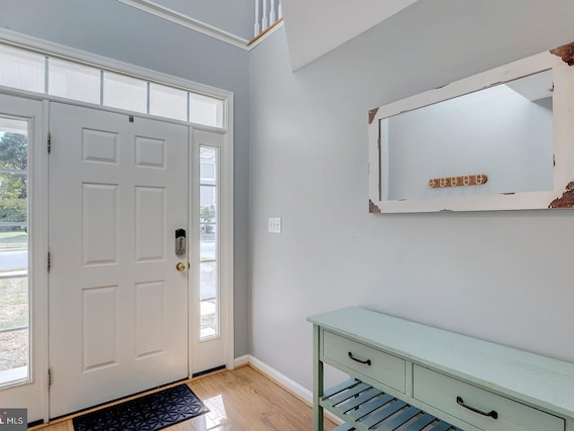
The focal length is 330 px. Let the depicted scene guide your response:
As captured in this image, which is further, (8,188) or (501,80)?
(8,188)

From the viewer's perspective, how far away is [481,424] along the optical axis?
1.06 meters

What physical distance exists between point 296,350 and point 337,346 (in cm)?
84

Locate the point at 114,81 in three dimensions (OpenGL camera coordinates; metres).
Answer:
(-1.18, 0.92, -2.23)

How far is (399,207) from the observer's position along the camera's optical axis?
1.65 m

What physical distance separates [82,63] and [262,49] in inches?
51.4

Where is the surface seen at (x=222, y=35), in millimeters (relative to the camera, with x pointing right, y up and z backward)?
(-523, 1447, -2640)

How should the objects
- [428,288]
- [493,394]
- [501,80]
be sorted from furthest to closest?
1. [428,288]
2. [501,80]
3. [493,394]

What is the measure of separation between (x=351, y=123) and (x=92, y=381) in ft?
7.57

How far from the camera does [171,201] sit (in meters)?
2.42

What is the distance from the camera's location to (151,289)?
92.3 inches

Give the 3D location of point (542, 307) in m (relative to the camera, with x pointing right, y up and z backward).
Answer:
(0.94, -0.34, -1.23)

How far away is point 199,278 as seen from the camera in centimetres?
257

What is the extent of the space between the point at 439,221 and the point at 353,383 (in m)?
0.94

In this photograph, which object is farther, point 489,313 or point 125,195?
point 125,195

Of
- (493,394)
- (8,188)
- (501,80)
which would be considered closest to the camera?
(493,394)

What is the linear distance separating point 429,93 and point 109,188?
1986 mm

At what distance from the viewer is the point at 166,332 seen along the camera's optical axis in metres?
2.41

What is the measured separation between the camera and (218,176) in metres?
2.66

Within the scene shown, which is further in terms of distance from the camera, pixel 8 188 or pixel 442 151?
pixel 8 188

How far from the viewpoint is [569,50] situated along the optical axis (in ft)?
3.76

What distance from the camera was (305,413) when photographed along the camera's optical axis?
82.2 inches

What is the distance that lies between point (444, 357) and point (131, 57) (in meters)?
2.52
